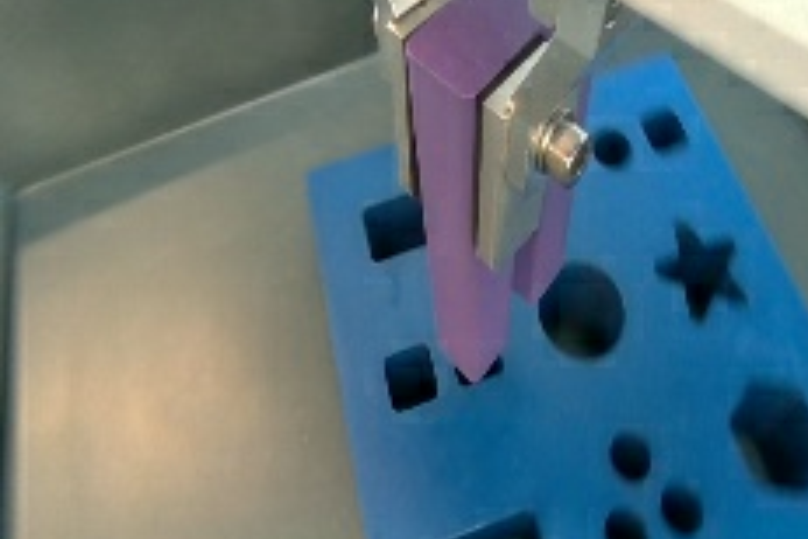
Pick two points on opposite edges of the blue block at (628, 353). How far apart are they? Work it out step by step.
True size ≈ 22.8 cm
Edge pixels: (357, 474), (789, 282)
Apparent size = √((789 - 357)² + (474 - 282)²) = 473 px
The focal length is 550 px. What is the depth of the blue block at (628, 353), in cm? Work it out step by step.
Distance from the camera = focal length · true size / apparent size = 550 · 22.8 / 473 = 26.5 cm
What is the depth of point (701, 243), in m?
0.288
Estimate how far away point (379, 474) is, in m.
0.249
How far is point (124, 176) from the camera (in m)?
0.382
